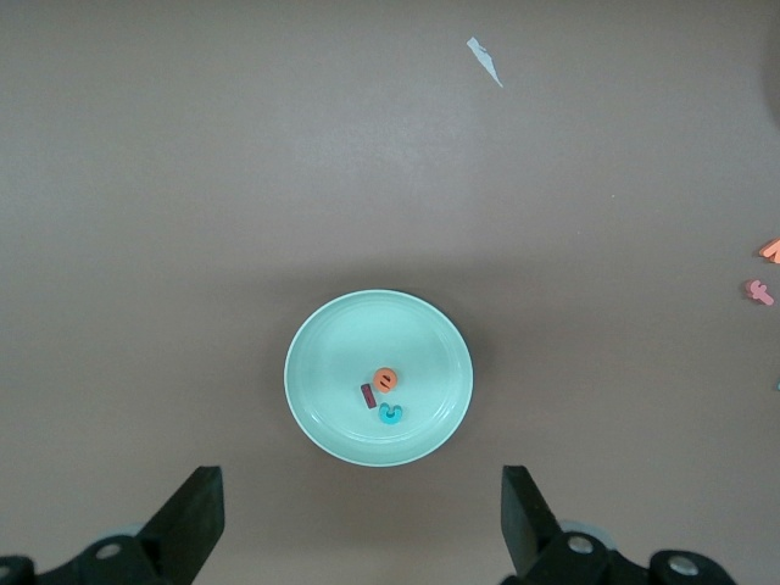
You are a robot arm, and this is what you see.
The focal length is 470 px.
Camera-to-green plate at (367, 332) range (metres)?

0.507 meters.

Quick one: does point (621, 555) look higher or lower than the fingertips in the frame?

Lower.

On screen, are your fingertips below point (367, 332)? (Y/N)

Y.

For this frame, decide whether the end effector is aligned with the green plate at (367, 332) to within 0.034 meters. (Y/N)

Y.

